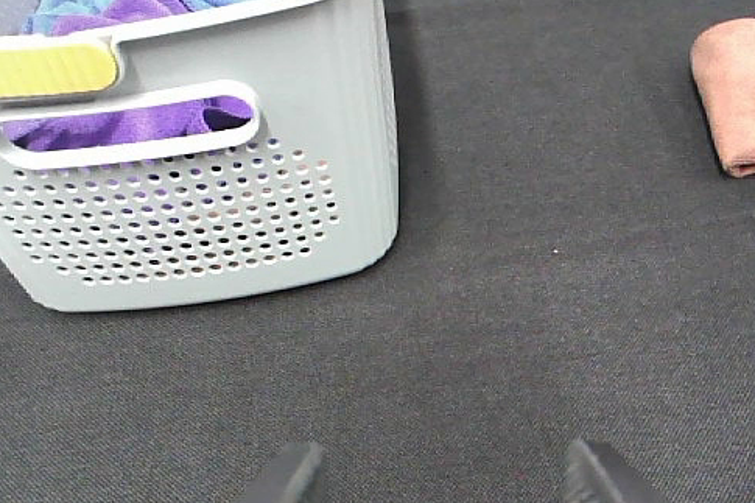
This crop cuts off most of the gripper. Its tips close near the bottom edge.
Within 0.038 m, is the end effector aimed at the white bin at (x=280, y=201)? Answer: No.
How far must I push the gripper forward so the fingertips line up with the white bin in meters? Number only. Answer: 0.296
